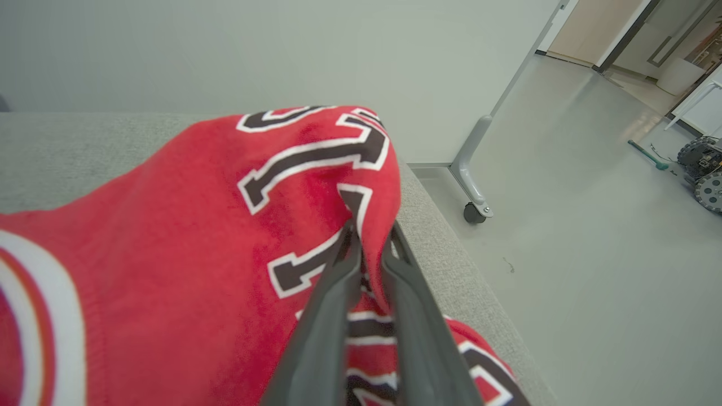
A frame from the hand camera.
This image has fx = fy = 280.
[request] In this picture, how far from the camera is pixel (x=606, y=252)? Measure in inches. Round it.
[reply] Depth: 36 in.
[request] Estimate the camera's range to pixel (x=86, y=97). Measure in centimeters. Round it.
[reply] 41 cm.
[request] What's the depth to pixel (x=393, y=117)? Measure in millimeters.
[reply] I'd estimate 625 mm.
